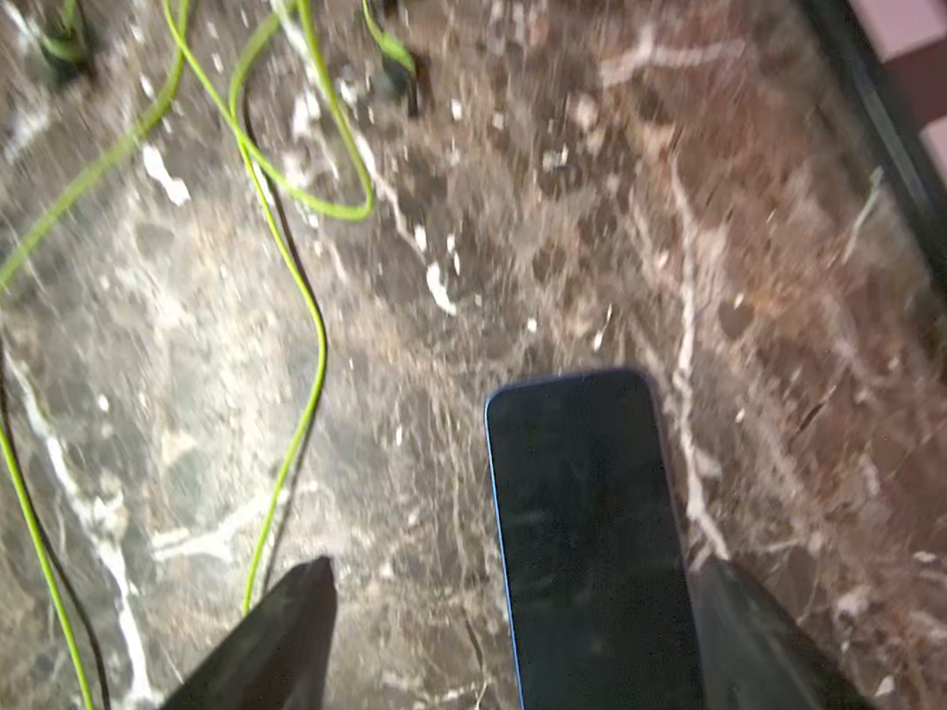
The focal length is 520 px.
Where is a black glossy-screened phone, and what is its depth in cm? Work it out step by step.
Pixel: (590, 545)
Opposite edges: (505, 577), (682, 553)
Size in pixels = √((682 - 505)² + (577 - 553)²) = 179 px
Actual size ≈ 7.1 cm
Distance = focal length · actual size / size in pixels = 520 · 7.1 / 179 = 20.6 cm
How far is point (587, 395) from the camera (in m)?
0.220
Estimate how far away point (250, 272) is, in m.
0.229
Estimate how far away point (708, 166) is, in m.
0.240
